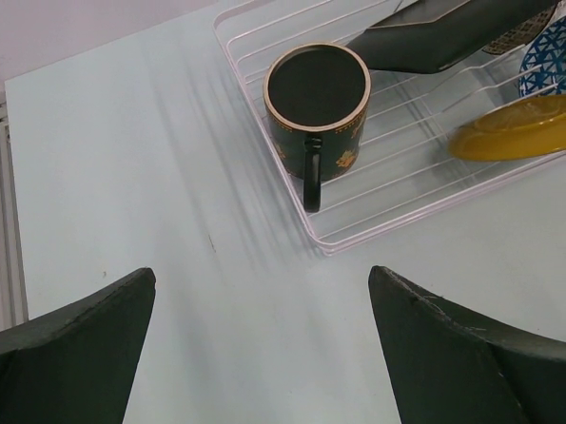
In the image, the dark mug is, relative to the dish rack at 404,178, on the left.
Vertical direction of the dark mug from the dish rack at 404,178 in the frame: up
